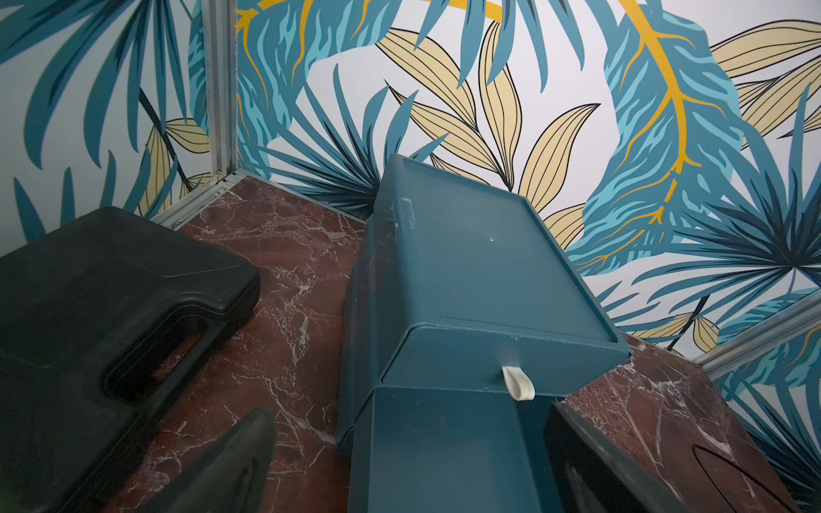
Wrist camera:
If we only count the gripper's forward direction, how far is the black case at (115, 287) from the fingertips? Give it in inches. 6.5 in
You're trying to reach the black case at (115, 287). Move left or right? Left
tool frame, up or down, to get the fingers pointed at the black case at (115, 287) Down
